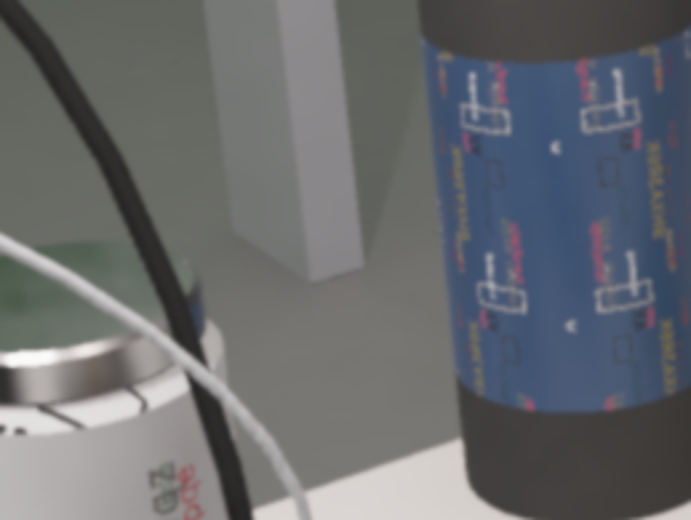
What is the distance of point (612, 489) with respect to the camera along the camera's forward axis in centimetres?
88.0

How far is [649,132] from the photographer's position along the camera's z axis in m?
0.84

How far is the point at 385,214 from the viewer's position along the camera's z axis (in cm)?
286.6

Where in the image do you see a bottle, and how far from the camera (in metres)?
(564,52), 0.824 metres

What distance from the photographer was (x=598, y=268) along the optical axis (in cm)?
85.1

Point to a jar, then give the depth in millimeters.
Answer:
(65, 478), 725 millimeters

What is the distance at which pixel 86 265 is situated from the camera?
0.77 metres

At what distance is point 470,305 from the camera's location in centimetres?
87.7

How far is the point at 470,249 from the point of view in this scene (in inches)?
34.14
